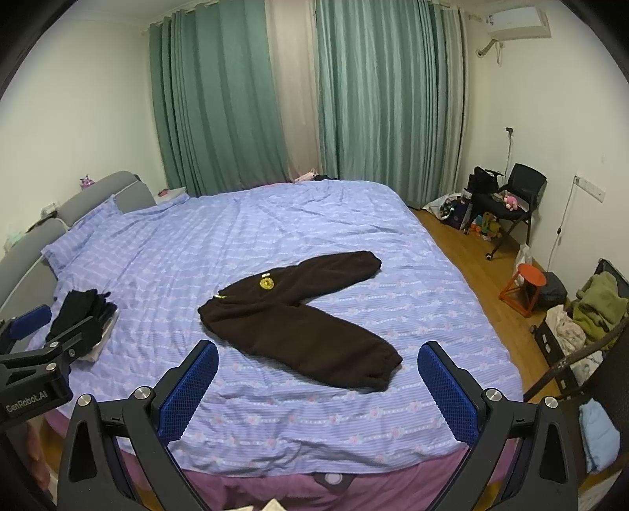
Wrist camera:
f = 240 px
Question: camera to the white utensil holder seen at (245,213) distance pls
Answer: not in the image

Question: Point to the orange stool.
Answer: (525,289)

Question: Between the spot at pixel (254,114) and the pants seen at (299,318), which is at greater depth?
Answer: the spot at pixel (254,114)

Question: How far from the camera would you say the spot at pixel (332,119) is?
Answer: 2.00 m

